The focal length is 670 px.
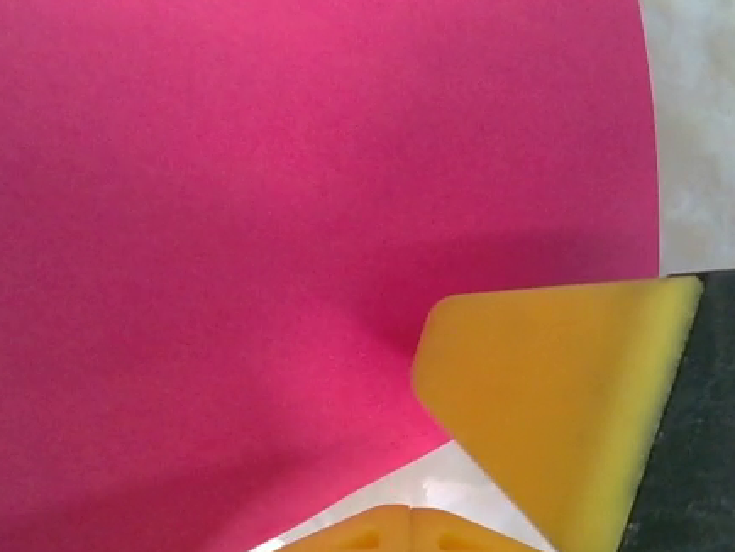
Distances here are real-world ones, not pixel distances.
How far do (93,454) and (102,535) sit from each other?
1.1 centimetres

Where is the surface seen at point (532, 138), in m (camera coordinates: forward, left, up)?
(0.141, -0.035, 0.029)

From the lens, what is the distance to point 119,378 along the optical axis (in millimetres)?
93

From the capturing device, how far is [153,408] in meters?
0.10

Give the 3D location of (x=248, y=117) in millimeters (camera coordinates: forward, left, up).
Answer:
(103, 18, 24)

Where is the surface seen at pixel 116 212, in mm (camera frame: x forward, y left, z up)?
(93, 34, 9)

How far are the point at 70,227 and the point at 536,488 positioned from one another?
2.63 inches

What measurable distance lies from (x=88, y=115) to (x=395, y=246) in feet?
0.18

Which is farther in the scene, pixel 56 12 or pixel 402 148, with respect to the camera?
pixel 402 148

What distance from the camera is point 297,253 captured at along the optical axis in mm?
109

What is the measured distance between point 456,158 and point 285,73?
3.8 cm

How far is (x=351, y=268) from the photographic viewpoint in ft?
0.38

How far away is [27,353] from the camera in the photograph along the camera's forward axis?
0.283ft

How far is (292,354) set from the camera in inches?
4.29

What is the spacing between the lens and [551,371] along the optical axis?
7.6 centimetres

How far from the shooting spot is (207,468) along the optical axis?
101 millimetres

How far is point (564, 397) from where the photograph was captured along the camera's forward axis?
73 millimetres

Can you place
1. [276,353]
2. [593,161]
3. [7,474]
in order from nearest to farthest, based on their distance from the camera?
[7,474]
[276,353]
[593,161]

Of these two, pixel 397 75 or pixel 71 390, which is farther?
pixel 397 75

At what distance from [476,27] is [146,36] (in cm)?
6.5

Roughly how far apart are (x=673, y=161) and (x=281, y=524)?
136 mm

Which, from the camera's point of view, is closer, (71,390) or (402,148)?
(71,390)

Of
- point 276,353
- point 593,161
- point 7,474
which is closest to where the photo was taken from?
point 7,474
